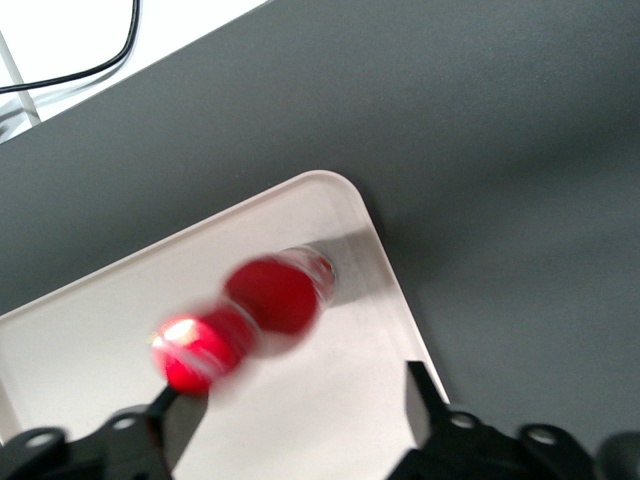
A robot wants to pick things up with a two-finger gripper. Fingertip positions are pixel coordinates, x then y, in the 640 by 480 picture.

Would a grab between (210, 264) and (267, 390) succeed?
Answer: Yes

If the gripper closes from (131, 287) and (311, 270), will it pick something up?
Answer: No

